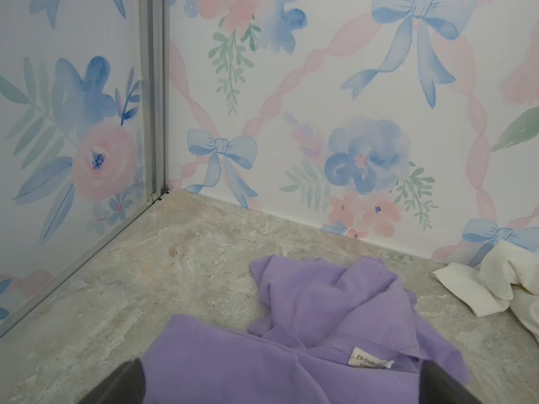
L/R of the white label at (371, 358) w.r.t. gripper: right
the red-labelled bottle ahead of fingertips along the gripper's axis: no red-labelled bottle in this image
